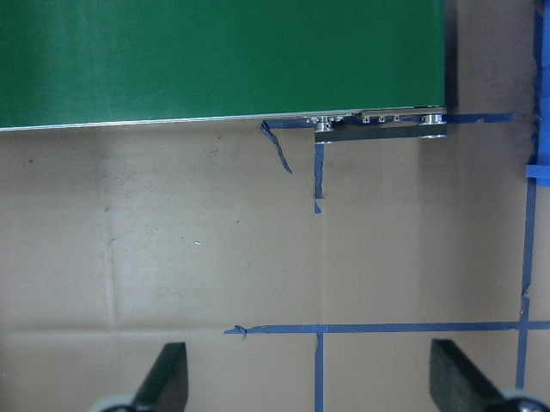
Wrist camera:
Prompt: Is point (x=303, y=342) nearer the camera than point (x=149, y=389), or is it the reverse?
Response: point (x=149, y=389)

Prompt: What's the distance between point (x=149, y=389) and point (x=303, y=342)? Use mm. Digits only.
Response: 384

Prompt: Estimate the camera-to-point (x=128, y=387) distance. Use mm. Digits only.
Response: 487

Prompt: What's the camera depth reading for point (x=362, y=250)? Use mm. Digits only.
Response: 461

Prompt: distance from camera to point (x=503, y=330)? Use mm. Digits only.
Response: 468

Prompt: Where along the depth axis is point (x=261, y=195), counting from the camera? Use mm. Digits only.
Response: 456

